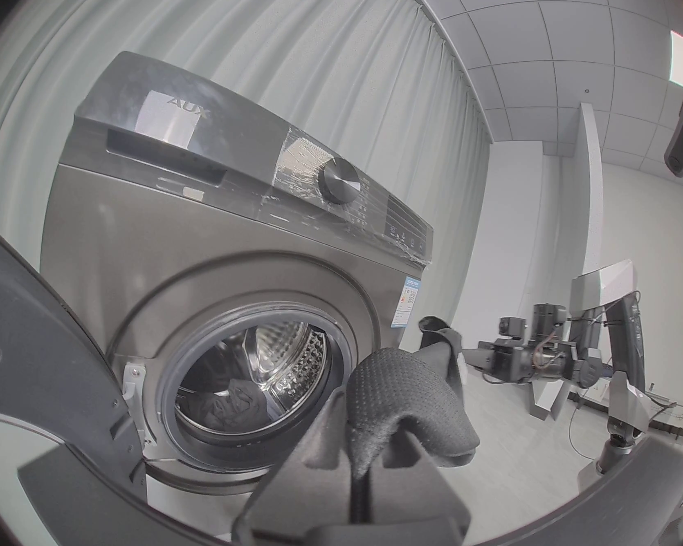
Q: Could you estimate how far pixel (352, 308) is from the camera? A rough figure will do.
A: roughly 1 foot
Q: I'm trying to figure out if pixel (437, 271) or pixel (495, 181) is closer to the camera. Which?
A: pixel (437, 271)
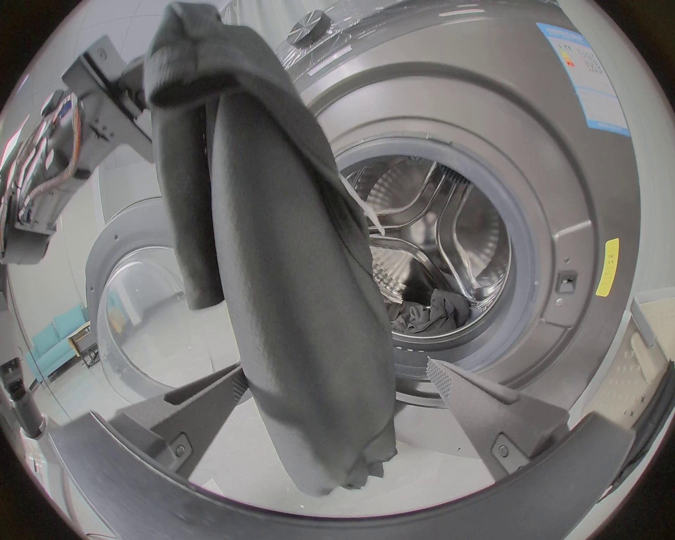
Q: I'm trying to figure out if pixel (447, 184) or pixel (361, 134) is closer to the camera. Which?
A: pixel (361, 134)
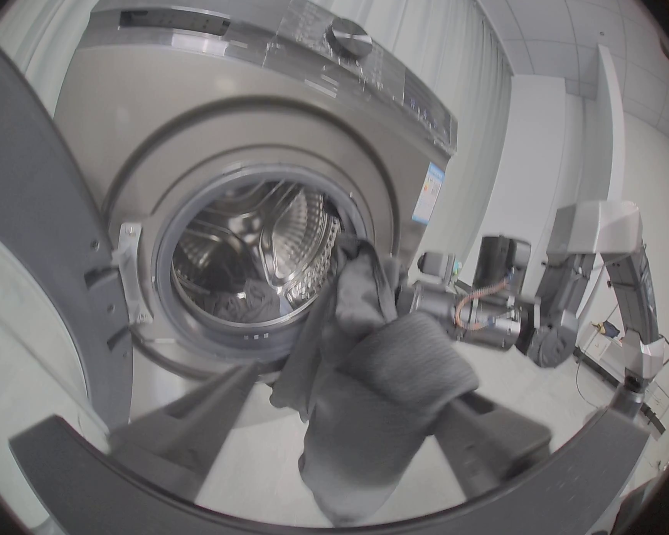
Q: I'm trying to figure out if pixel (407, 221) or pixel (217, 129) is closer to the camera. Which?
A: pixel (217, 129)
